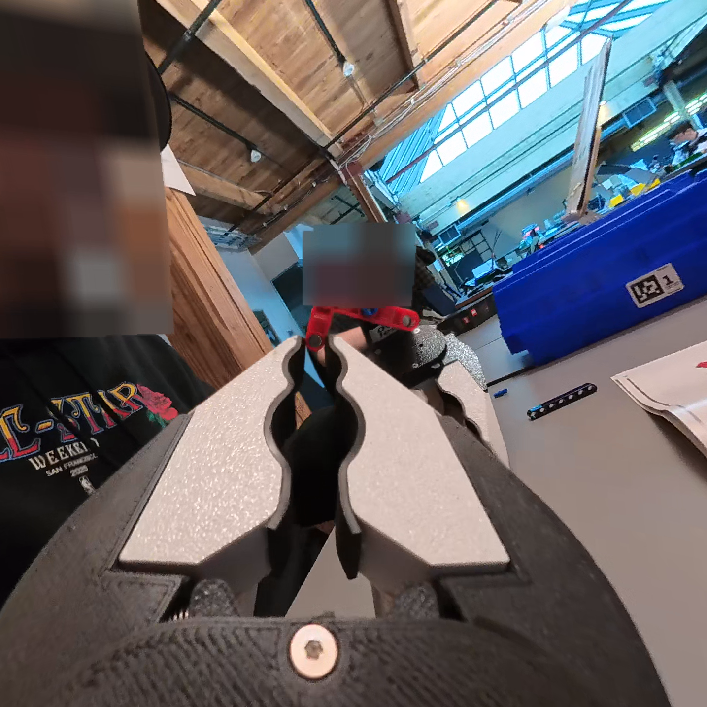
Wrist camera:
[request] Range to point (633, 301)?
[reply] 45.4 cm
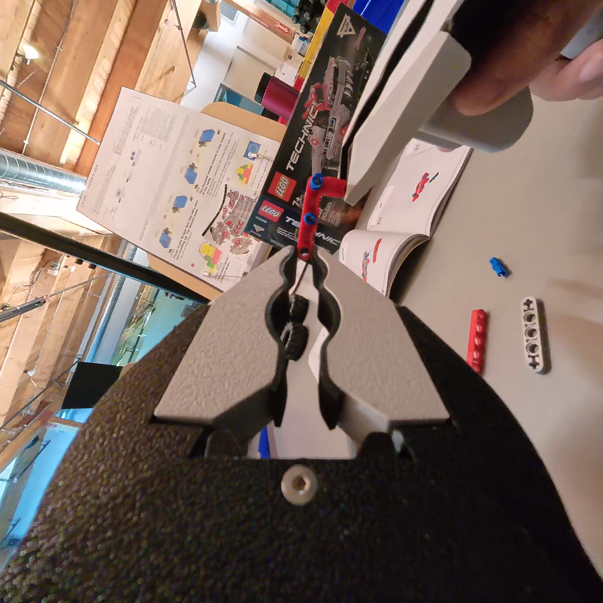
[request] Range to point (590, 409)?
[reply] 12.3 cm
